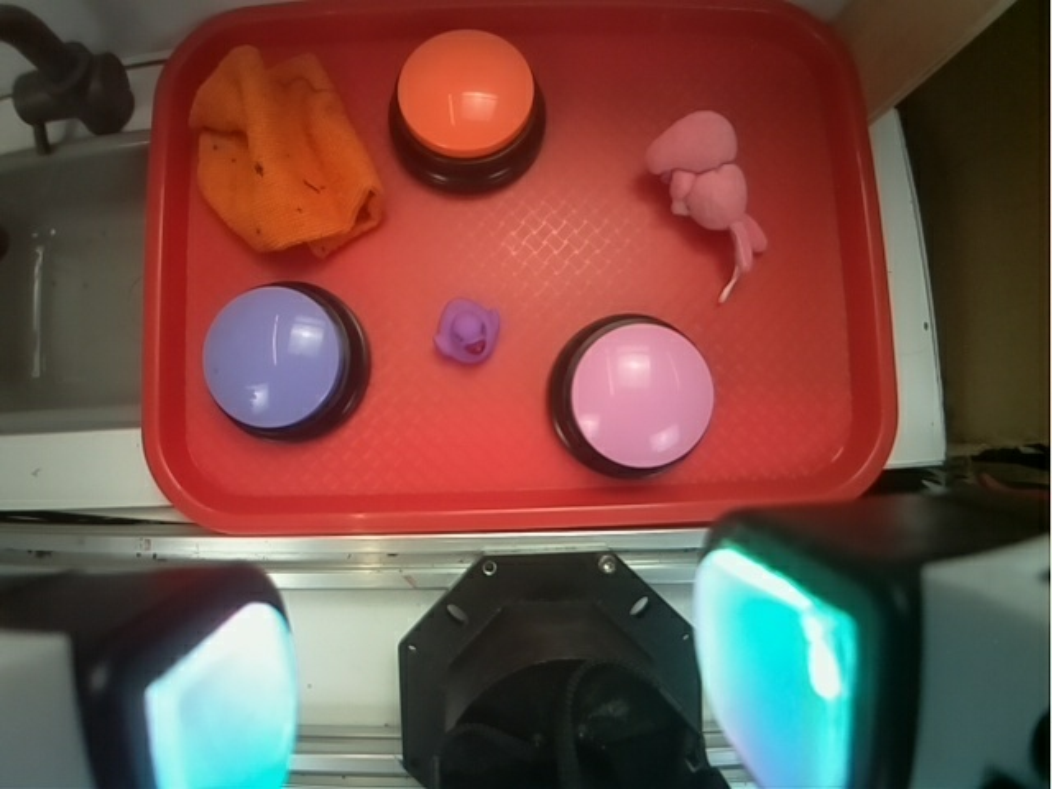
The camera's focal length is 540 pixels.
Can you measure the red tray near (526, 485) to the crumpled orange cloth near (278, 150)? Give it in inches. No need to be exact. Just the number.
9
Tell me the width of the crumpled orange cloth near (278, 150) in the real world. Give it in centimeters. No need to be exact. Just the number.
9
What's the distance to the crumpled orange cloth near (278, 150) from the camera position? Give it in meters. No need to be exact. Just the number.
0.27
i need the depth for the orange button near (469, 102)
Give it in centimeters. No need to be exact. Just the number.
27
